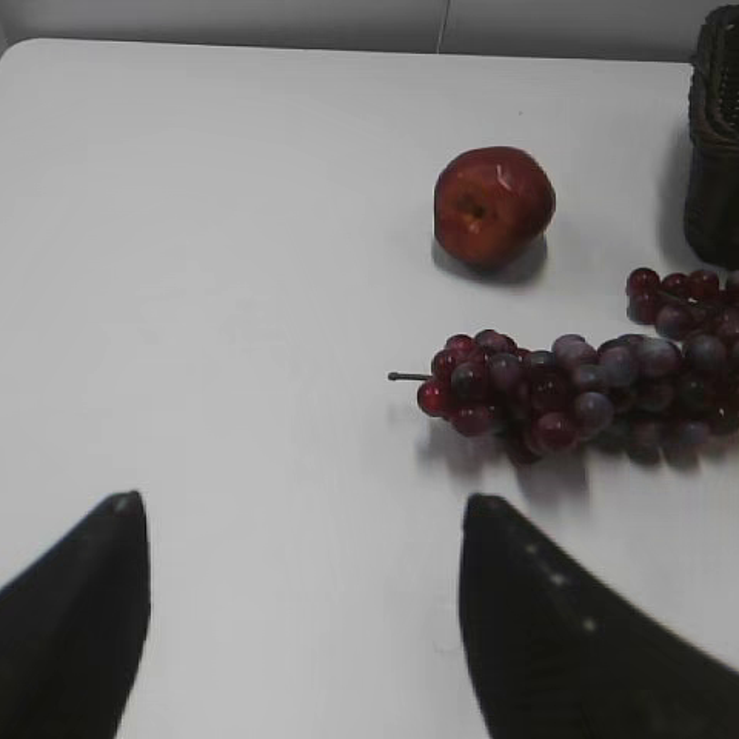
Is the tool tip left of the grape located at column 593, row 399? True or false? true
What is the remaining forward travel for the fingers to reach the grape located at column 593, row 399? approximately 23.4cm
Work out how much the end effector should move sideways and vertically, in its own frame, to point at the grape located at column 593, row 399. right 14.5cm and down 8.4cm
